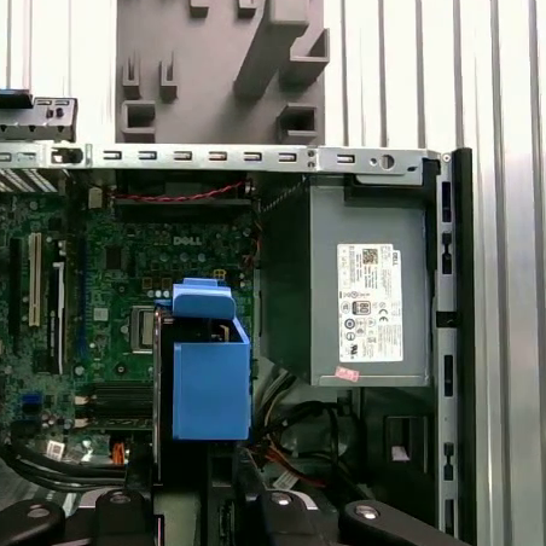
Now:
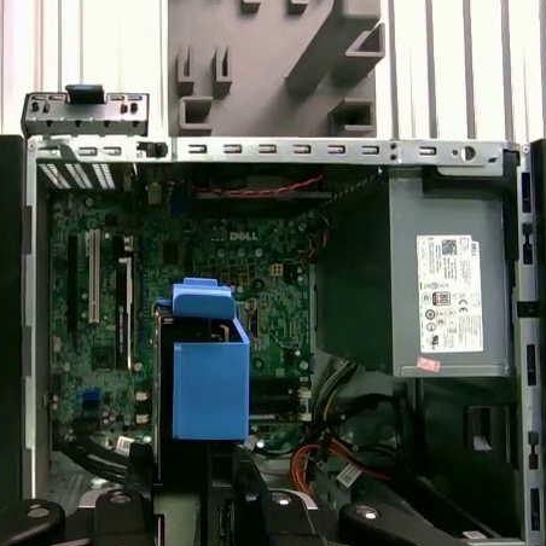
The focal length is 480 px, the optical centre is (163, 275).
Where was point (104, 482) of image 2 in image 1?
[38, 487]
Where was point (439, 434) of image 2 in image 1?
[378, 442]
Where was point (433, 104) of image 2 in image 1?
[383, 110]
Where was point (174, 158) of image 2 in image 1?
[89, 165]
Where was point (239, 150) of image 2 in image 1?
[154, 156]
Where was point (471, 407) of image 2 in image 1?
[390, 417]
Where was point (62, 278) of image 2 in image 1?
[4, 281]
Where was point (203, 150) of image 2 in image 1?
[118, 156]
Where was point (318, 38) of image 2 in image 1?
[254, 43]
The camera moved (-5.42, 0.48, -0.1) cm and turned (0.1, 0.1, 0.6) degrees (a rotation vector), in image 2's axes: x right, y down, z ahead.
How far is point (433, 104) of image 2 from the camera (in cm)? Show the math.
In image 1: (383, 110)
Lens distortion: small
With the camera's turn undone = (383, 110) rotated by (-0.1, -0.1, -0.6) degrees = (380, 109)
Shift in x = 380 - 433 = -53 px
Pixels from centre = 380 - 163 = 217 px
Depth = (focal length × move right - pixels from centre × move ahead) / shift = (480 × (-5.42) - 217 × (-0.1)) / (-53) = (-2601.6 - (-21.7)) / (-53) = -2579.9 / (-53) = 48.7 cm
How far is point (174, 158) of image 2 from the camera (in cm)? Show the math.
In image 1: (89, 165)
Lens distortion: small
With the camera's turn undone = (89, 165) rotated by (-0.1, -0.1, -0.6) degrees = (87, 167)
Shift in x = 87 - 174 = -87 px
Pixels from centre = 87 - 163 = -76 px
Depth = (focal length × move right - pixels from centre × move ahead) / shift = (480 × (-5.42) - (-76) × (-0.1)) / (-87) = (-2601.6 - 7.6) / (-87) = -2609.2 / (-87) = 30.0 cm
